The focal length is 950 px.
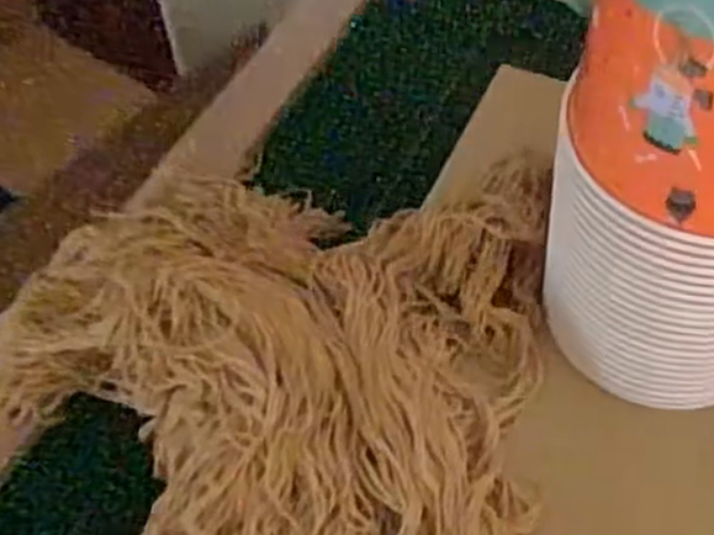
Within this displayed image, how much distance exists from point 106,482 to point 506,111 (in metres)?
0.381

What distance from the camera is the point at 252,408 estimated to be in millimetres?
525

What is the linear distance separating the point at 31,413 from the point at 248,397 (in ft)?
0.470

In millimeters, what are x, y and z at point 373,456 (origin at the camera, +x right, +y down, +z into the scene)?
(10, 103, 522)

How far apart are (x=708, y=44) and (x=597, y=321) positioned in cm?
21.8

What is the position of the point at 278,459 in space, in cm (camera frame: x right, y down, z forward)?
(-4.0, 10.2, 51.9)

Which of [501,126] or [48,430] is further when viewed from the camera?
[501,126]

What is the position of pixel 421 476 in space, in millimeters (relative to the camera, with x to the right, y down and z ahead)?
(36, 115, 519)

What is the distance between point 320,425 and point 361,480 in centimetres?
3.7

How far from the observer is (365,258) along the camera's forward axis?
0.602 metres

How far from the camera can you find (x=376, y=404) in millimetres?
534

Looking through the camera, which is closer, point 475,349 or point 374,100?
point 475,349

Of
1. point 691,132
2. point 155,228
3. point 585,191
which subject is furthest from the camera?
point 155,228

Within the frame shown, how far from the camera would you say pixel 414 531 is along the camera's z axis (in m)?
0.514

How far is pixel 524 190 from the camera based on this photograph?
2.021 ft

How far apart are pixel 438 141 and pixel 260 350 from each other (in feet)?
0.849

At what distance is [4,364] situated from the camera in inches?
23.44

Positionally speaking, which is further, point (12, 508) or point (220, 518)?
point (12, 508)

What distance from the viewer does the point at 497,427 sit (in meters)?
0.549

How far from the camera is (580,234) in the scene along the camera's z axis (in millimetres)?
533

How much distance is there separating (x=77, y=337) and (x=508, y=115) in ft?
1.124

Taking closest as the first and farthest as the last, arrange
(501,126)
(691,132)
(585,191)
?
(691,132), (585,191), (501,126)

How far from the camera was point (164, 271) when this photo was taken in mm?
587
